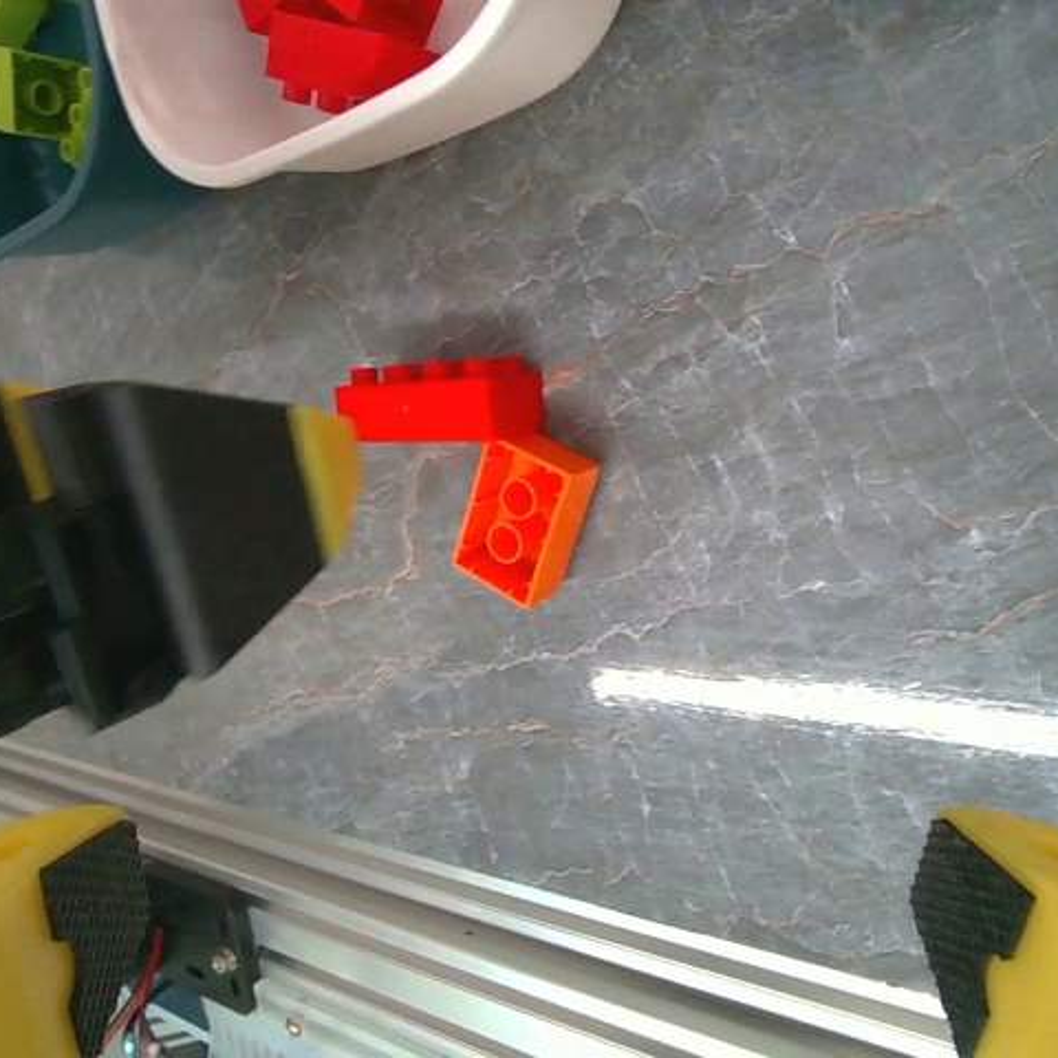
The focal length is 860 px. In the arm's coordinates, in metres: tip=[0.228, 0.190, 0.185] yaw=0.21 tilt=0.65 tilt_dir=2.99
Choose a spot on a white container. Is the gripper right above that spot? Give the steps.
White container: at (474, 100)
Spot straight below the gripper: (896, 530)
Error right in the image ≈ -0.106 m
Error up in the image ≈ 0.111 m
Image right, in the arm's axes = (cos(yaw), sin(yaw)) = (cos(0.21), sin(0.21)) = (0.978, 0.208)
Image up, in the arm's axes = (-sin(yaw), cos(yaw)) = (-0.208, 0.978)
Move = error right · image right + error up · image up = -0.106 · (0.978, 0.208) + 0.111 · (-0.208, 0.978) = (-0.127, 0.087) m
Target = tip + move = (0.228, 0.190) + (-0.127, 0.087) = (0.101, 0.277) m
Length of the move = √((-0.127)² + 0.087²) = 0.154 m
Lined up (within 0.02 m)? 0.154 ≥ 0.02, so no
